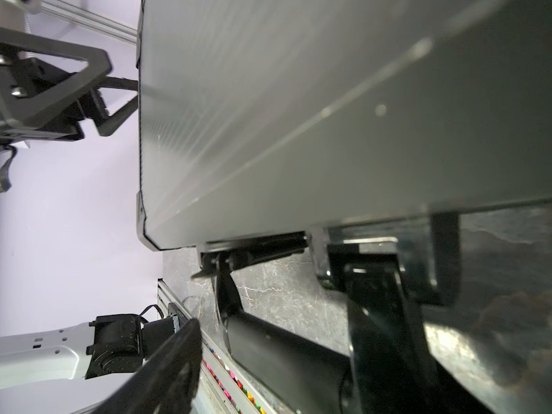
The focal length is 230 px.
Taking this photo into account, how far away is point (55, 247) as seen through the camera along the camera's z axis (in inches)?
26.39

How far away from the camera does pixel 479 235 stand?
89 mm

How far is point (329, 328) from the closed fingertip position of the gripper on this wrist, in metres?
0.074

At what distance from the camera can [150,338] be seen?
0.458 meters

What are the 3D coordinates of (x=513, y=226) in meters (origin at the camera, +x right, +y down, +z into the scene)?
(0.088, 0.007, 0.081)

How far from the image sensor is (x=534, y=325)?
3.05 inches

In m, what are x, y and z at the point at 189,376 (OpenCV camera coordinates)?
(-0.032, 0.059, 0.091)

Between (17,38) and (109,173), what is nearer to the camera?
(17,38)

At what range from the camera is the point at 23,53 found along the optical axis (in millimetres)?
194

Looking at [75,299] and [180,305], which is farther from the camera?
[75,299]

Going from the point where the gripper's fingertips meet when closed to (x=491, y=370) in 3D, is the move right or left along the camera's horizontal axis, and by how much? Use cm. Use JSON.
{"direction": "right", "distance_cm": 7.8}

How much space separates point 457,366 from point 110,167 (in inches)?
34.48

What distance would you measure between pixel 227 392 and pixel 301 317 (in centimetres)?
20.2

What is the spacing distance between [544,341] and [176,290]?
0.584 m

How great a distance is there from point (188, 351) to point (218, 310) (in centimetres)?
2.0

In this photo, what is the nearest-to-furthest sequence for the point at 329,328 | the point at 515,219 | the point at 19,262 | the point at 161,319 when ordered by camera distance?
1. the point at 515,219
2. the point at 329,328
3. the point at 161,319
4. the point at 19,262

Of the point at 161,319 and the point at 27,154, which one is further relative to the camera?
the point at 27,154

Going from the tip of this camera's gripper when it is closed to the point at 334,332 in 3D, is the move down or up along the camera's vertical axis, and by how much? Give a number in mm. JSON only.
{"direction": "down", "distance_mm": 29}

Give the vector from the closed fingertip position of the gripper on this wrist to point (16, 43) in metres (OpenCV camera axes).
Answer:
(-0.198, -0.161, 0.084)

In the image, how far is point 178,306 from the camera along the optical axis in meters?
0.527

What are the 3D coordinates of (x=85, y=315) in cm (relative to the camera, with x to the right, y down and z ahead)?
(-53.8, 28.6, 69.9)

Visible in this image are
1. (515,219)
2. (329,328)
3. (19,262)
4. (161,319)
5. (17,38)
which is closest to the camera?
(515,219)

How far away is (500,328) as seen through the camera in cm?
8.5

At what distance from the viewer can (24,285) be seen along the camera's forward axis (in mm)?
640

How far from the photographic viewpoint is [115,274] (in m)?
0.734

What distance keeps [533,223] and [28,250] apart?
0.931 metres

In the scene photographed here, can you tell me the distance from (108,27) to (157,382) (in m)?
0.999
